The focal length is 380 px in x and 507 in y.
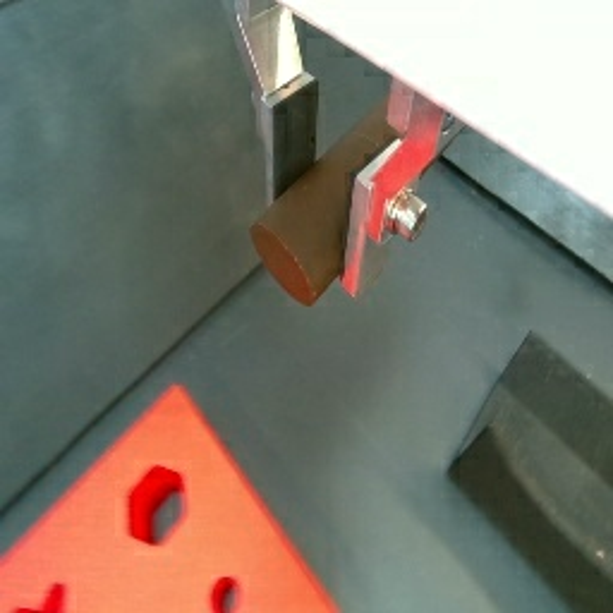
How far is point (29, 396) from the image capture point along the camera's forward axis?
263 mm

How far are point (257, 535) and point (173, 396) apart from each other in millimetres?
88

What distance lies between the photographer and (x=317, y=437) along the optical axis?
0.958 feet

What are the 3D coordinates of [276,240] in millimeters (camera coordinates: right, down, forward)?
(-9, -19, 140)

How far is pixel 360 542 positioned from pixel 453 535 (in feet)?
0.221

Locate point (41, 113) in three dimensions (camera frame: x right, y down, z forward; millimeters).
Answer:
(-177, -101, 255)

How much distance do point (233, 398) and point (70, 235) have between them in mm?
151

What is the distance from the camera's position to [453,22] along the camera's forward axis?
6.5 centimetres

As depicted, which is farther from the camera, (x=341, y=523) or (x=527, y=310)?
(x=527, y=310)

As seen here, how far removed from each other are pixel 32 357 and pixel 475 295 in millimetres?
368

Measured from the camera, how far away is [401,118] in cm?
10.4

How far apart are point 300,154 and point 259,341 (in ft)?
0.619

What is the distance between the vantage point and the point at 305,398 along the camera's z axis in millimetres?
306

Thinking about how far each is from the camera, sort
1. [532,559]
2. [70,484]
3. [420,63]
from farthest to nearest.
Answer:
[70,484] → [532,559] → [420,63]

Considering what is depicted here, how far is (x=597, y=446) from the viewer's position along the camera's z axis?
0.276m

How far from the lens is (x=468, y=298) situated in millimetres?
353

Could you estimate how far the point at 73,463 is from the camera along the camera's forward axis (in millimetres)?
279

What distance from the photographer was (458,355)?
1.069ft

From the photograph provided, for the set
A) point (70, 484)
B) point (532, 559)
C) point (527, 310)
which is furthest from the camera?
point (527, 310)

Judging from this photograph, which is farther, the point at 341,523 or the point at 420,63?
the point at 341,523

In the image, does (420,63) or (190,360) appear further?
(190,360)

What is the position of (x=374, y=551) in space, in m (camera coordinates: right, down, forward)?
(0.052, 0.126, 0.259)

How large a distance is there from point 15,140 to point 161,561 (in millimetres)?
226
